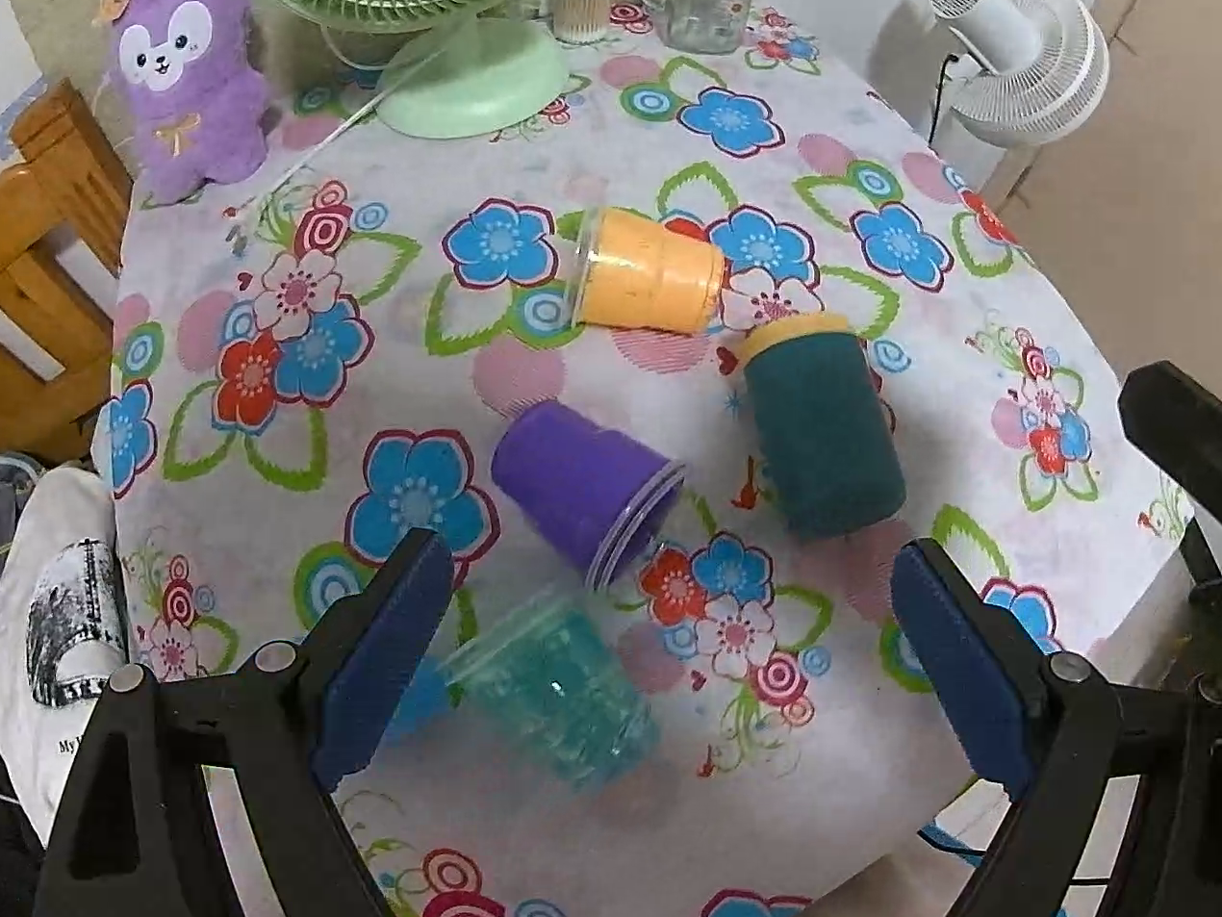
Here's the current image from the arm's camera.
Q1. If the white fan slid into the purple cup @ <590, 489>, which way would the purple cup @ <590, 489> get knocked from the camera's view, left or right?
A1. left

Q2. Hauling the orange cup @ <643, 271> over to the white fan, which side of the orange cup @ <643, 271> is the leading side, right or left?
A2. right

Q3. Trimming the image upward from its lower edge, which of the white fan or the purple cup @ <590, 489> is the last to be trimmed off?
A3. the white fan

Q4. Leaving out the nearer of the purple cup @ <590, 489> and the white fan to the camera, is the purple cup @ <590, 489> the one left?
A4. no

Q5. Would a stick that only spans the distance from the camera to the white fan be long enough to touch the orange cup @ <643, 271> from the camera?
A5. yes

